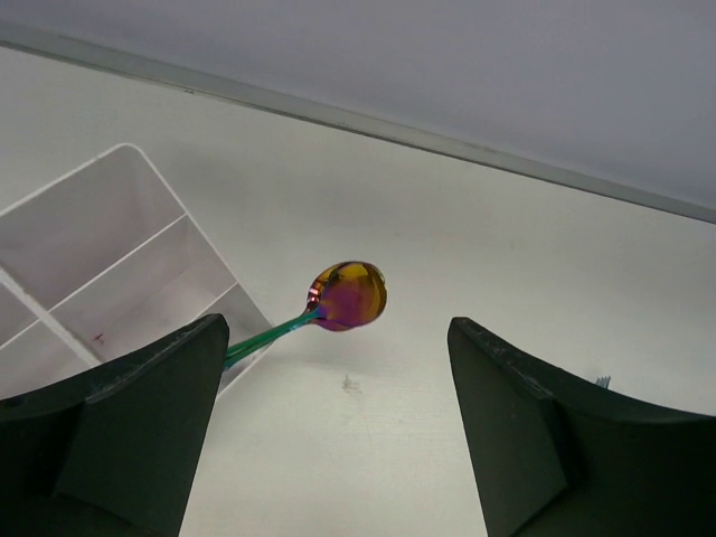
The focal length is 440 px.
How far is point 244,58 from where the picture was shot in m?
0.41

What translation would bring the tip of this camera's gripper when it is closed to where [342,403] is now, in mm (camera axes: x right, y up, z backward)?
(-4, -95, -231)

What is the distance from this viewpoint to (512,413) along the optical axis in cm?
9.2

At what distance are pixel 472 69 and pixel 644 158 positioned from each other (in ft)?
0.88

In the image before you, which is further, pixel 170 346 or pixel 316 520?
pixel 316 520

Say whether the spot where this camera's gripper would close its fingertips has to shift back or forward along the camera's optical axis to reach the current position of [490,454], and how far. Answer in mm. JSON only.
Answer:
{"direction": "back", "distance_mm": 43}

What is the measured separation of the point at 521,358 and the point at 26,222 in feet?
0.84

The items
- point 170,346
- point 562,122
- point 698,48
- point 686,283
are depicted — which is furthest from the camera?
point 686,283

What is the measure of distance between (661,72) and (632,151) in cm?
13.0

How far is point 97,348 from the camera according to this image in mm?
331

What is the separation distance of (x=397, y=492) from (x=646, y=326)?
36.0 centimetres

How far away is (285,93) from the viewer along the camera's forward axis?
0.45m

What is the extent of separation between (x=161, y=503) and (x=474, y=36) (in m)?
0.40

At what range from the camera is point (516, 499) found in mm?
91

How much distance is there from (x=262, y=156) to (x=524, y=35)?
253 mm

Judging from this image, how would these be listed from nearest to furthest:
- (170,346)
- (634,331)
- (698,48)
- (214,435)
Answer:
1. (170,346)
2. (214,435)
3. (698,48)
4. (634,331)

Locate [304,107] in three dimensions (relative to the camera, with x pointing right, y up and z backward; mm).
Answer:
(-50, 172, -449)

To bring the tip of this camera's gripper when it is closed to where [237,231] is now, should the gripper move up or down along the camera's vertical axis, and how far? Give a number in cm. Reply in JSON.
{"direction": "up", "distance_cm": 5.6}

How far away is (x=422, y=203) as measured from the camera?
46.0 cm

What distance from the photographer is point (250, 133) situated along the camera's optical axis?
421 millimetres

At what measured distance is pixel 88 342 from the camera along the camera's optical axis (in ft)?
1.06

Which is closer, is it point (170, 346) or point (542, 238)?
point (170, 346)

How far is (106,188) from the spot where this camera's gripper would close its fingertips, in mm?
197

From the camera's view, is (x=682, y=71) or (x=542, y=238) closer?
(x=682, y=71)

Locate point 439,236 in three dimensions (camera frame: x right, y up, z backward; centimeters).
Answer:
(8.9, 4.0, -45.6)

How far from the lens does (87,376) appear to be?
91mm

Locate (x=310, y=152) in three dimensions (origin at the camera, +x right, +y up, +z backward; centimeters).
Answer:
(-4.3, 12.2, -43.6)
